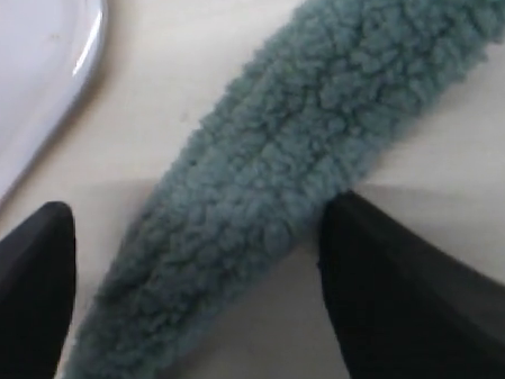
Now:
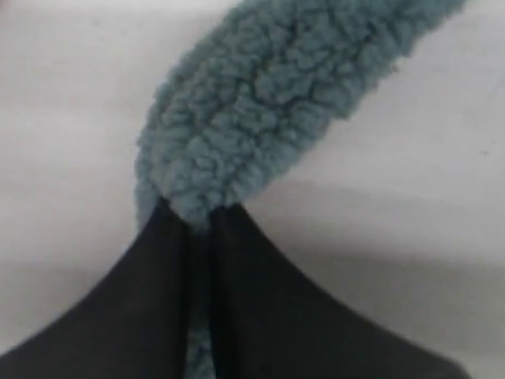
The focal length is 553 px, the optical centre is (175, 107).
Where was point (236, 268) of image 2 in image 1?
on the gripper
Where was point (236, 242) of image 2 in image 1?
on the gripper
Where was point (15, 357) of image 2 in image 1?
on the gripper
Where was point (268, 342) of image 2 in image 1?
on the gripper
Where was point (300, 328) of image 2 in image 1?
on the gripper
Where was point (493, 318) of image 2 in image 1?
out of view
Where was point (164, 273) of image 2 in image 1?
on the gripper
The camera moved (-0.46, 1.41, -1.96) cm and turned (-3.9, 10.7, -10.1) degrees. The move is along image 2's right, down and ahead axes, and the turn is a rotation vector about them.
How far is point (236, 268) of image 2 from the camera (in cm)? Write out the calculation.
Match in image 1: it moves with the camera, so can't triangulate
Depth by eye ≈ 8.5 cm
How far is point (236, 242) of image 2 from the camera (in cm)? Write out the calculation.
Match in image 1: it moves with the camera, so can't triangulate
Depth by eye ≈ 9.3 cm
